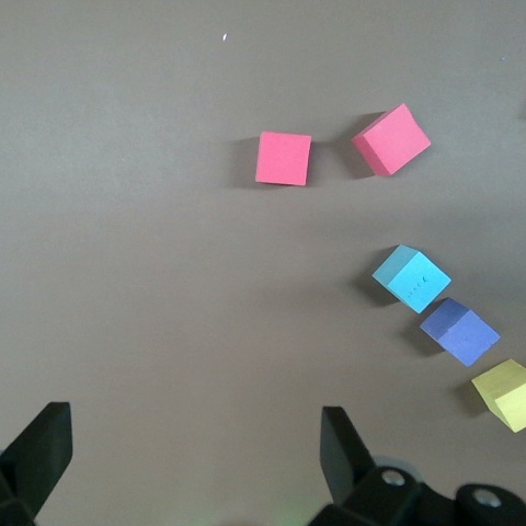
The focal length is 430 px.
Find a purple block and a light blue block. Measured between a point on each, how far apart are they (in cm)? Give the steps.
Purple block: pixel (453, 326), depth ≈ 55.3 cm
Light blue block: pixel (409, 274), depth ≈ 54.0 cm
Gap in the image plane ≈ 9.3 cm
Depth gap = 55.3 - 54.0 = 1.3 cm
Total distance = √(gap in the image plane² + depth gap²) = √(9.3² + 1.3²) = 9.4 cm
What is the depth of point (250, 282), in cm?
61.0
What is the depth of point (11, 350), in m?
0.64
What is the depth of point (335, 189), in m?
0.58
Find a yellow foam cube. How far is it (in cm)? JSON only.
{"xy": [513, 393], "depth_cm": 56.8}
